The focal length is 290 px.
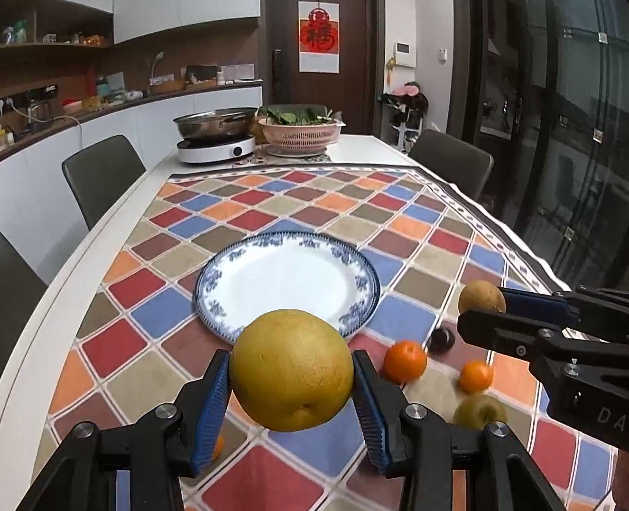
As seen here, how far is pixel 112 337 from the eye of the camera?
26.4 cm

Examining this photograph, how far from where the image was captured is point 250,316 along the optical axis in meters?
0.302

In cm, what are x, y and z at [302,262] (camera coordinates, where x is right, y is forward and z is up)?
(-1.6, 39.0, -0.9)

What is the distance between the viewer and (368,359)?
0.355 feet

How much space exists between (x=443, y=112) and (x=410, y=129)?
0.338 metres

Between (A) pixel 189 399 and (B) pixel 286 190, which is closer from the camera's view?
(A) pixel 189 399

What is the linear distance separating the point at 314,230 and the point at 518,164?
1519mm

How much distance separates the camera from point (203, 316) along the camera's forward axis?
0.936 feet

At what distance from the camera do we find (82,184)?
635 millimetres

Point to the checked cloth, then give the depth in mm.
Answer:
(293, 496), 156 mm

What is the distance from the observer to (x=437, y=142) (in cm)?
87.9

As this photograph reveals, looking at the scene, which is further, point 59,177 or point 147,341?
point 59,177

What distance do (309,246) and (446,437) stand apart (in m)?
0.361

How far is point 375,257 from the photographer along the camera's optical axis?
1.352 ft

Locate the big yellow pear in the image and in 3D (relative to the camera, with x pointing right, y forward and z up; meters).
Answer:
(291, 370), at (-0.007, 0.090, -0.038)

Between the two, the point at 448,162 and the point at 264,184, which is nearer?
the point at 264,184

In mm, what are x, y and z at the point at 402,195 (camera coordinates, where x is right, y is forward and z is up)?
(199, 627, 137)

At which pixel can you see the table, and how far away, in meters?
(56,320), 0.271 meters

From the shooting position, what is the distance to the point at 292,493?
15.8 cm

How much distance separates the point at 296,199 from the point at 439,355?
15.94 inches
